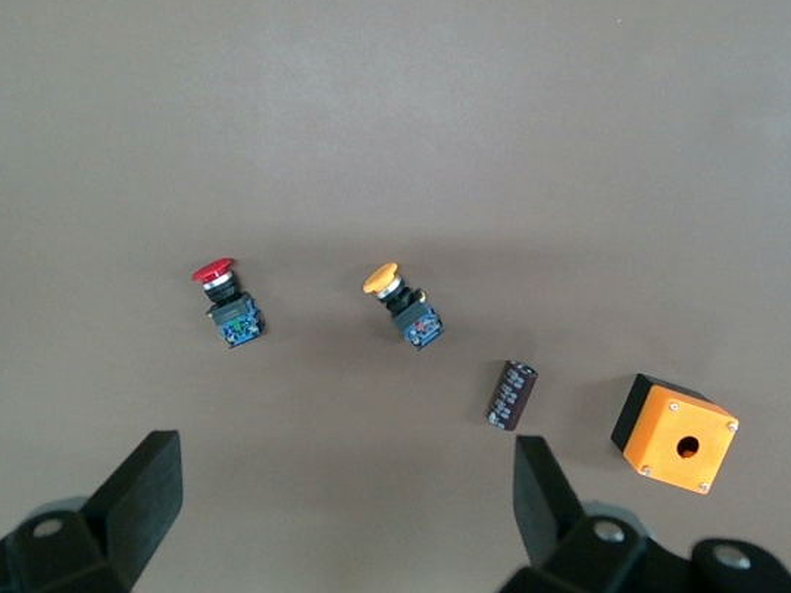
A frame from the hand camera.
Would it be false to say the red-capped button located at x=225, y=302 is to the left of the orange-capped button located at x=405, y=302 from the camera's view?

no

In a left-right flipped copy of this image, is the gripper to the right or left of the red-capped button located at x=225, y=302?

left

